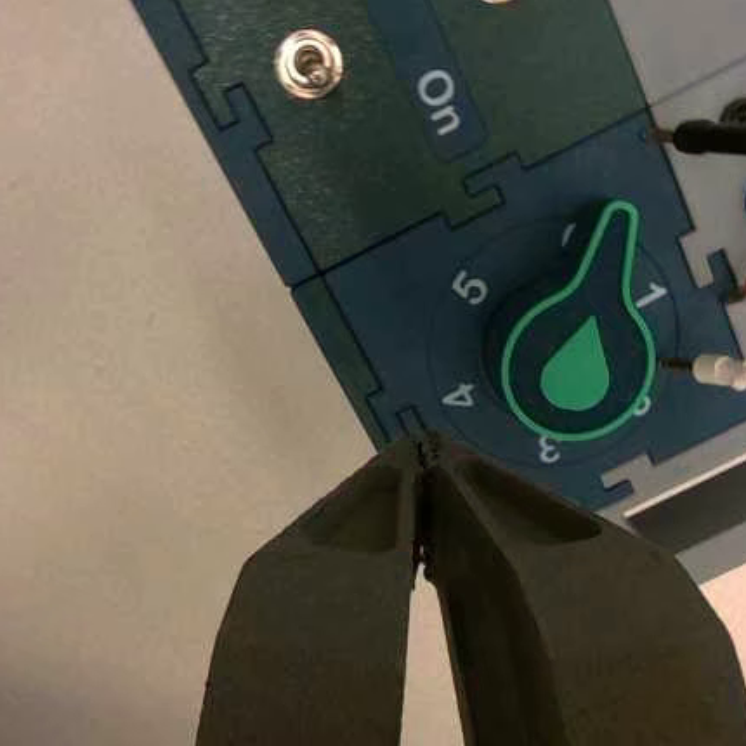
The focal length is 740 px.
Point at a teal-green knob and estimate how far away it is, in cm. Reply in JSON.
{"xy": [576, 358], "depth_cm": 19.2}
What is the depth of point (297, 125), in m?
0.193
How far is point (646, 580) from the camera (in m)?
0.080
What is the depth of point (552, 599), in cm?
7.7
